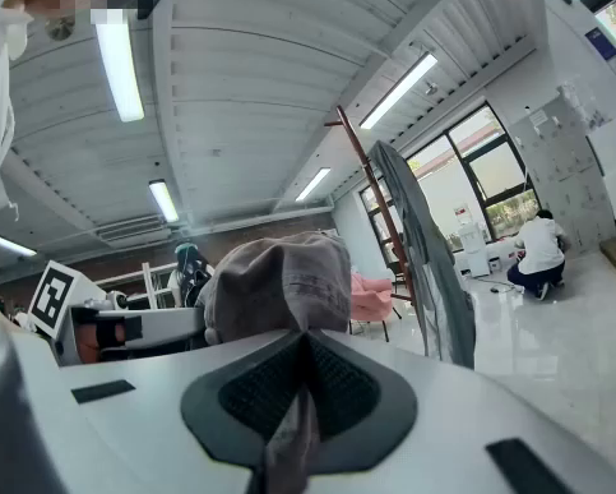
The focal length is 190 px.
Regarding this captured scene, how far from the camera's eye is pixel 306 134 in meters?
2.601

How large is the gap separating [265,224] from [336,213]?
6.570 ft

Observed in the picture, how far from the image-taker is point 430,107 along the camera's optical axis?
2550mm

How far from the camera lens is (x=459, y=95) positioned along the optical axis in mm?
2086

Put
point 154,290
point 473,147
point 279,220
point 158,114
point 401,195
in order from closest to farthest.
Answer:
point 401,195 < point 158,114 < point 473,147 < point 154,290 < point 279,220

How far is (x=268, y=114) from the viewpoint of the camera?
2003 mm

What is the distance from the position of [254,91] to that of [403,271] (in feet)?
7.077

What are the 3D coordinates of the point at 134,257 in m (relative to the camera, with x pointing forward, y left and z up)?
(3.354, 3.743, -0.266)

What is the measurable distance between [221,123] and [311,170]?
215.7 centimetres

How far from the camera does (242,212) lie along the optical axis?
4.451 metres

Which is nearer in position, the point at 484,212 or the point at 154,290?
the point at 484,212

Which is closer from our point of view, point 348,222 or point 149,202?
point 149,202

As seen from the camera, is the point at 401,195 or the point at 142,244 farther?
the point at 142,244

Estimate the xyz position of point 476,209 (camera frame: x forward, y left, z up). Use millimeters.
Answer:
(2729, -2998, 624)

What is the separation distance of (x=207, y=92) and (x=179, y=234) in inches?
129.41

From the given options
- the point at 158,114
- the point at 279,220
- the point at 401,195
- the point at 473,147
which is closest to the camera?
the point at 401,195

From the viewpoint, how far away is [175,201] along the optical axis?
2.972 m

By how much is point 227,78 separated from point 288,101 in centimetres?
76.6

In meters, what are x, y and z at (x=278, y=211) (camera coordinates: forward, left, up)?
(4.744, 0.740, 0.895)

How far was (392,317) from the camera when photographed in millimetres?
2656

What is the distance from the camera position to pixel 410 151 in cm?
339.7

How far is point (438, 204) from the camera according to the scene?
3.334 m

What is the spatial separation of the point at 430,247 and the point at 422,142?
369.2 cm
